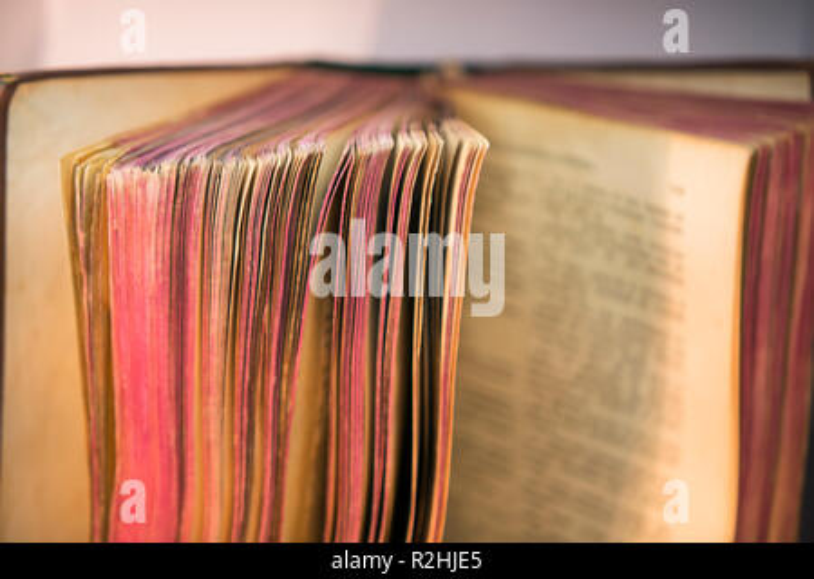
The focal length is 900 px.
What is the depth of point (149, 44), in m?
0.221
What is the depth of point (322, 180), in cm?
15.1
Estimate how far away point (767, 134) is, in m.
0.152
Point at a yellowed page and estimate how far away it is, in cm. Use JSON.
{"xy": [601, 333], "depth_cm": 17.3}
